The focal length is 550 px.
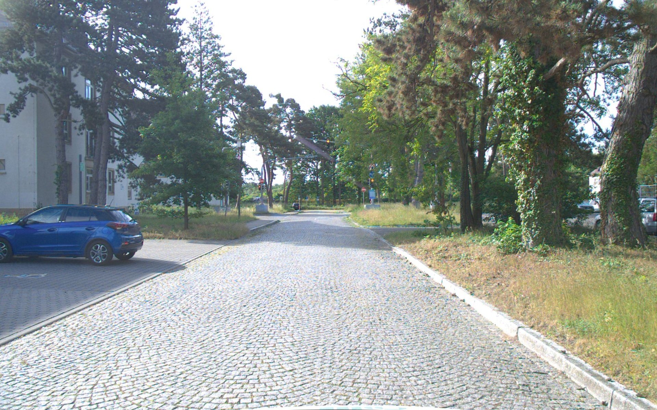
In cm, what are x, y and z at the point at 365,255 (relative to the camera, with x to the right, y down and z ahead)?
(91, 146, 1586)

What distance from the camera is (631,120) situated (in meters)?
12.7

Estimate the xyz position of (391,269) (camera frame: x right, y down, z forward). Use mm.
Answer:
(1349, 1507, 12822)

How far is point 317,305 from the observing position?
8.17m

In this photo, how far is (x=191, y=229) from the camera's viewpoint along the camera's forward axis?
26817 mm

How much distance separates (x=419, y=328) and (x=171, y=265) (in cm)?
959

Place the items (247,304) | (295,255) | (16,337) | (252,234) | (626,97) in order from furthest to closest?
1. (252,234)
2. (295,255)
3. (626,97)
4. (247,304)
5. (16,337)

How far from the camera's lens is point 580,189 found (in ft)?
63.5

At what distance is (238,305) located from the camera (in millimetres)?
8193

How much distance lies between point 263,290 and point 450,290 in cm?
339

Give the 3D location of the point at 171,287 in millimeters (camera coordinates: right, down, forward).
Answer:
(-3103, 1559, 10563)

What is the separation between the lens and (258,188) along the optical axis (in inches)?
2875

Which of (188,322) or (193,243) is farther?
(193,243)

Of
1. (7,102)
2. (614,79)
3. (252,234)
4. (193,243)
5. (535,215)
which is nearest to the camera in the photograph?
(535,215)

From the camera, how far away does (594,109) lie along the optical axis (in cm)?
2137

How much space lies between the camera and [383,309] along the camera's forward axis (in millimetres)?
8039

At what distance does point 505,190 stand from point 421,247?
6.14 meters

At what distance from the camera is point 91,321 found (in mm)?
7652

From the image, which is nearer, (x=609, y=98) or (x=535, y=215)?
(x=535, y=215)

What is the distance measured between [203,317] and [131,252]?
25.9ft

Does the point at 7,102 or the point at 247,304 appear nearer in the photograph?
the point at 247,304

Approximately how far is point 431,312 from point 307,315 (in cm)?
178

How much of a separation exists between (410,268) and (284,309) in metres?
5.93
